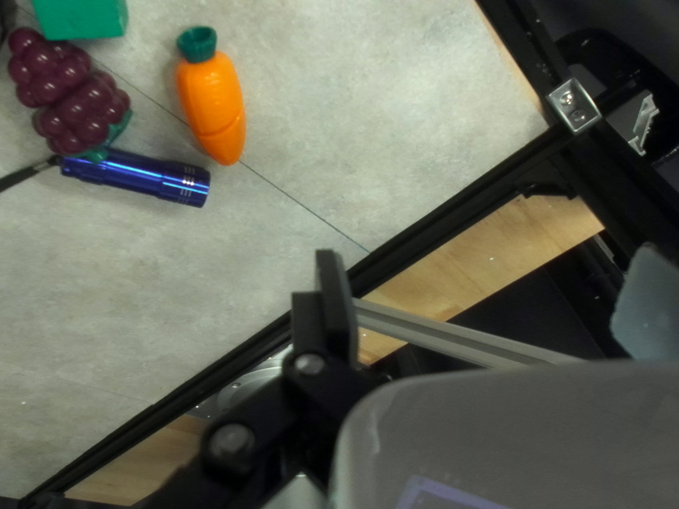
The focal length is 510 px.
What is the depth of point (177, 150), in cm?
32.5
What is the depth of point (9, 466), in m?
0.609
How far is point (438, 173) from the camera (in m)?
0.371
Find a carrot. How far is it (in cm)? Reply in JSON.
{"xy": [209, 91], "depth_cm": 26.7}
